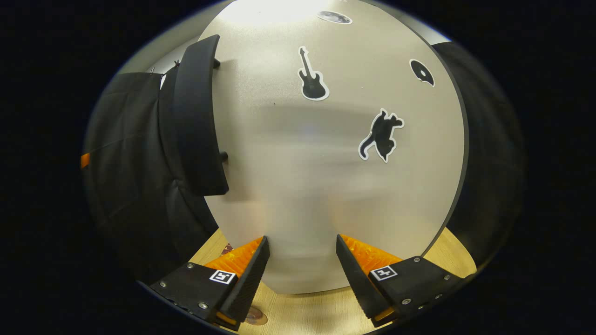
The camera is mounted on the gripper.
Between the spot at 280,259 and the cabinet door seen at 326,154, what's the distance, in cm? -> It comes to 14.3 cm.
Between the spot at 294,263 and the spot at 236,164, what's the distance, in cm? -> It comes to 14.3 cm.
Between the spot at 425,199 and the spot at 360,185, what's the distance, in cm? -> It comes to 11.8 cm.
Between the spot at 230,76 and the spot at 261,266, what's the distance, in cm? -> It comes to 18.6 cm.
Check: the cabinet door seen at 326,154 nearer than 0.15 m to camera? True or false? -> True.
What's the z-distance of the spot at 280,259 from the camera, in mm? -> It's about 145 mm away.
